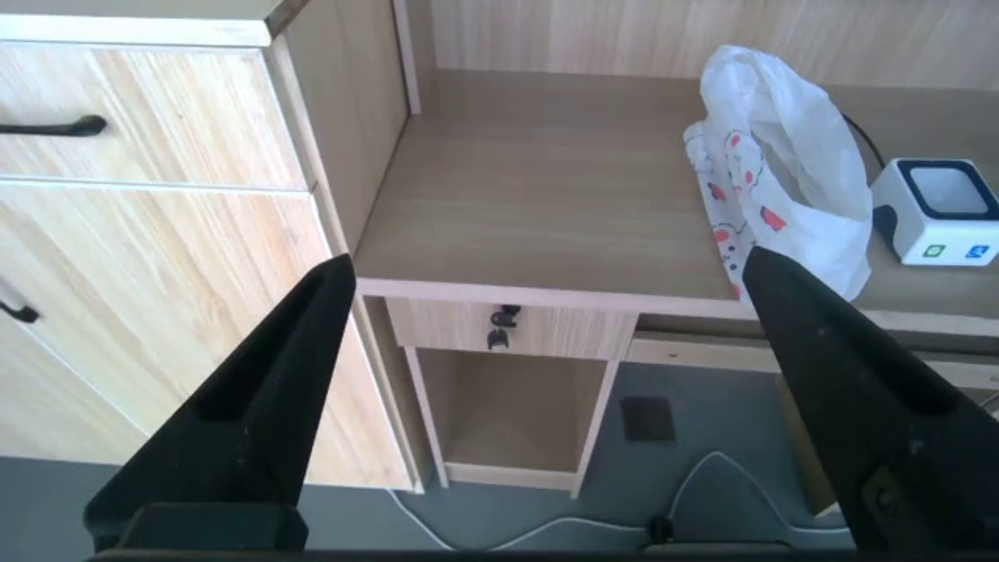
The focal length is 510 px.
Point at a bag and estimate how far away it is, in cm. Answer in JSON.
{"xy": [781, 156], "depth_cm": 56.1}
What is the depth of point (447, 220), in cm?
54.8
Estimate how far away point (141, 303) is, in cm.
54.3
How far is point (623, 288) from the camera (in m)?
0.490
